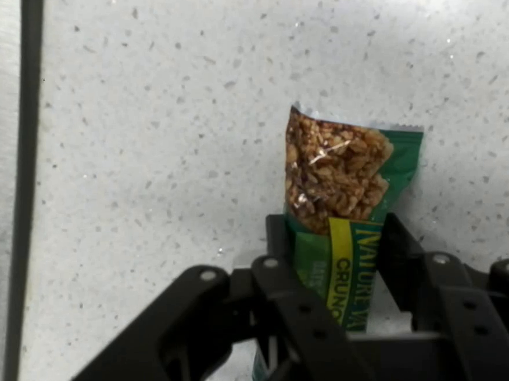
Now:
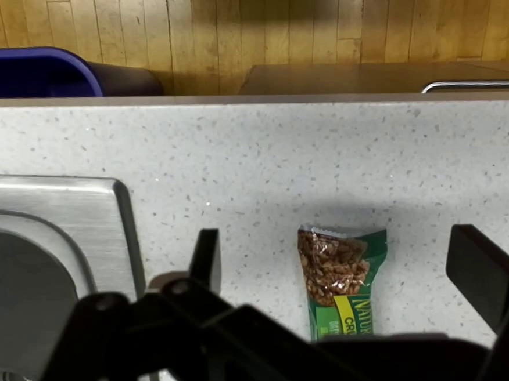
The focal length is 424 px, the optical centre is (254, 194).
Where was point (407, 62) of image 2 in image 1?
hidden
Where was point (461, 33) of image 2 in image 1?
hidden
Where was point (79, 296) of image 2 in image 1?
out of view
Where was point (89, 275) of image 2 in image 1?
out of view
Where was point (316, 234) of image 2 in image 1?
[318, 122]
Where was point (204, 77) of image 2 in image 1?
hidden
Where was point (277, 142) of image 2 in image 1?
out of view
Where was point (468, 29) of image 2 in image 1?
hidden
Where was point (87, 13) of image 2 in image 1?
out of view
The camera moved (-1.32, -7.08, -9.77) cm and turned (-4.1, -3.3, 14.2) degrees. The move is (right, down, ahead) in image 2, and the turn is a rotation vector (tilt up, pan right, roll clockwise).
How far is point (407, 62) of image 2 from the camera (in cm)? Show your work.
In image 1: hidden, so can't triangulate
Depth ≈ 105.7 cm
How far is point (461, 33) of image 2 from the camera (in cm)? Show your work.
In image 1: hidden, so can't triangulate
Depth ≈ 103.3 cm
